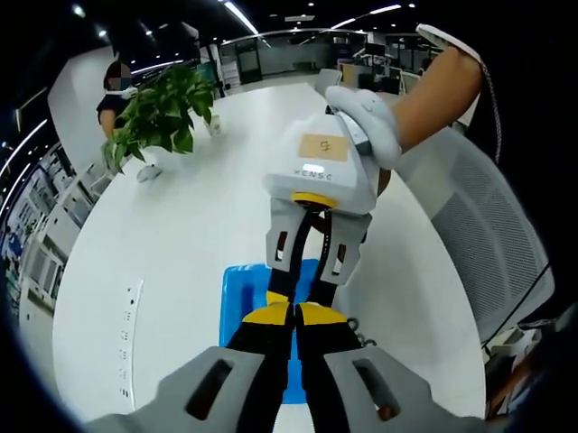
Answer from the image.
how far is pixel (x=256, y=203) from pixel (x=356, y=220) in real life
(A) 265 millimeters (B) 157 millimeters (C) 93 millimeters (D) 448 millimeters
A
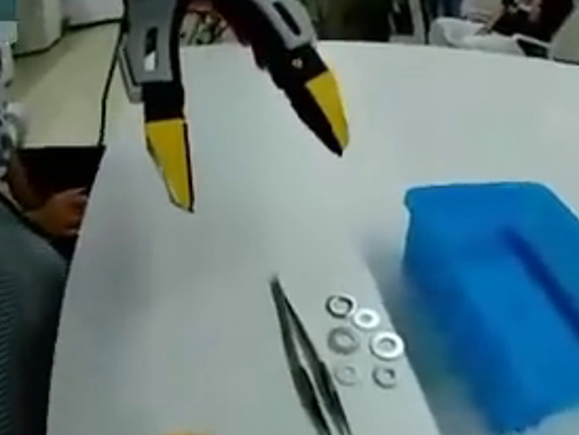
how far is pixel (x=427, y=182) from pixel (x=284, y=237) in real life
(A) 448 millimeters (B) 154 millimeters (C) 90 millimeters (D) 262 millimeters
B
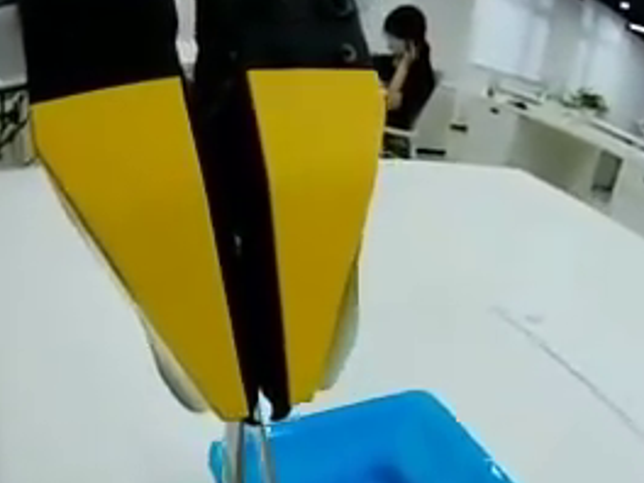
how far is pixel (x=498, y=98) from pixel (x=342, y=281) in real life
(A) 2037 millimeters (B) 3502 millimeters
B
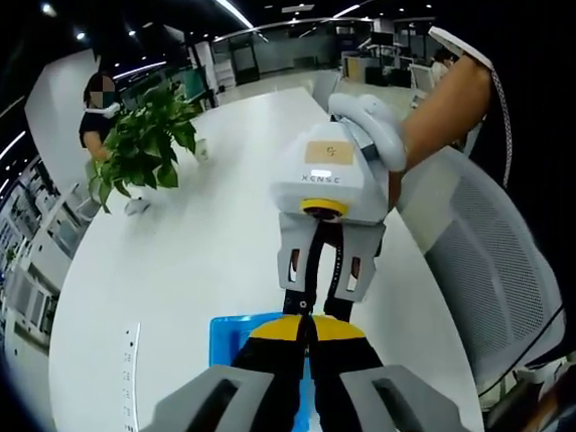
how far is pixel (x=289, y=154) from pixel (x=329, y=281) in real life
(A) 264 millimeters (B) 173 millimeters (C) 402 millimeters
A
